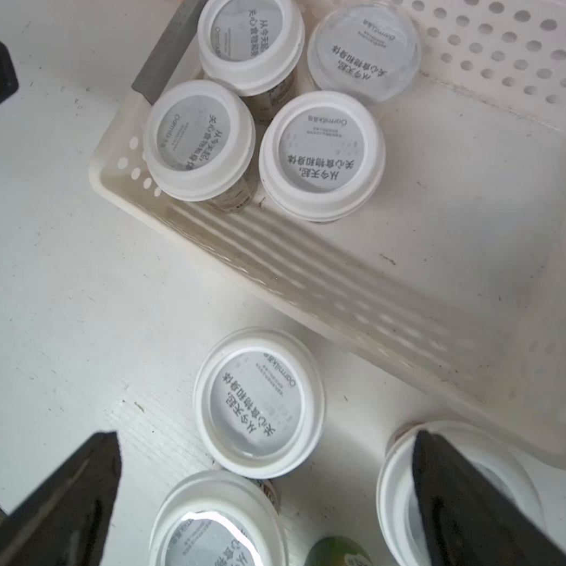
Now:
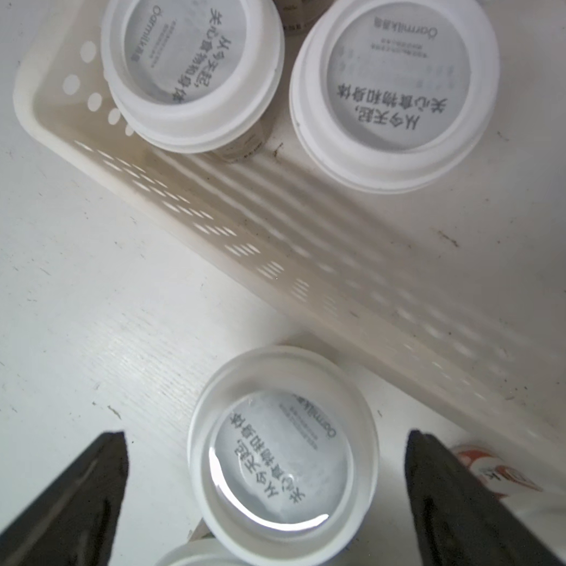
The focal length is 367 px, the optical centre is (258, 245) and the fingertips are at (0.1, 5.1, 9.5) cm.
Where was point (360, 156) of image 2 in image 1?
[301, 197]
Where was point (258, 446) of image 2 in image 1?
[242, 396]
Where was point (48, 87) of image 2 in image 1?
[109, 164]
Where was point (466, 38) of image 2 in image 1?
[360, 125]
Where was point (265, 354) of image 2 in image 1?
[246, 332]
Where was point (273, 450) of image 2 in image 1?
[252, 397]
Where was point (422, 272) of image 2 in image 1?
[370, 285]
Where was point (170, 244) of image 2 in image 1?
[185, 271]
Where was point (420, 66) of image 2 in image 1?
[337, 142]
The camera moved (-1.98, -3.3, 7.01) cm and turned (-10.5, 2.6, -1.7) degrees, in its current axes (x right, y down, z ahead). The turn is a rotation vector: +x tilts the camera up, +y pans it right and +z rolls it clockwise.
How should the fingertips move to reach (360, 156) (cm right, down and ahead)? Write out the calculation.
Match in image 1: (301, 197)
Lens distortion: small
With the camera's turn undone = (301, 197) rotated by (10.5, -2.6, 1.7) degrees = (288, 128)
Disparity in x = 288 - 360 = -72 px
Pixels from centre = 288 - 258 = 30 px
Depth = (focal length · move right - pixels from centre · move ahead) / disparity = (367 · (-1.98) - 30 · 7.01) / (-72) = (-726.66 - 210.3) / (-72) = -936.96 / (-72) = 13.0 cm
Right of the camera ≈ 3.6 cm
Down from the camera ≈ -2.9 cm
From the fingertips = (right, down, depth) - fingertips = (3.6, -2.9, 13.0) - (0.1, 5.1, 9.5) = (3.5, -8.0, 3.5) cm
Between the fingers? no
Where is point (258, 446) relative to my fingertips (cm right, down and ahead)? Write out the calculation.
Match in image 1: (242, 396)
Lens distortion: small
With the camera's turn undone = (242, 396) rotated by (10.5, -2.6, 1.7) degrees = (223, 322)
Disparity in y = 322 - 446 = -124 px
Pixels from centre = 322 - 245 = 77 px
Depth = (focal length · move down - pixels from centre · move ahead) / disparity = (367 · (-3.3) - 77 · 7.01) / (-124) = (-1211.1 - 539.77) / (-124) = -1750.87 / (-124) = 14.1 cm
Right of the camera ≈ 0.0 cm
Down from the camera ≈ 7.2 cm
From the fingertips = (right, down, depth) - fingertips = (0.0, 7.2, 14.1) - (0.1, 5.1, 9.5) = (-0.1, 2.1, 4.6) cm
Between the fingers? no
